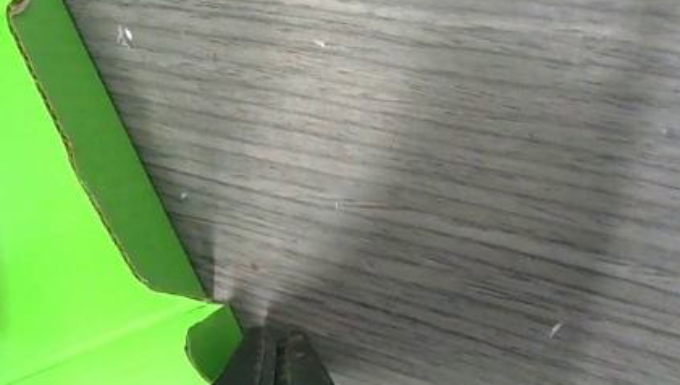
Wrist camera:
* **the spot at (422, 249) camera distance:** 131 millimetres
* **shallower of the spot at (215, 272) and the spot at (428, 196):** the spot at (428, 196)
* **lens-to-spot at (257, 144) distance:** 140 millimetres
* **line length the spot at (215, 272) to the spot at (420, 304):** 47 millimetres
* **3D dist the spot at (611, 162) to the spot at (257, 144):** 65 millimetres
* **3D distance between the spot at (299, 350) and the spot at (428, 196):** 36 millimetres
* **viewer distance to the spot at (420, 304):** 134 millimetres
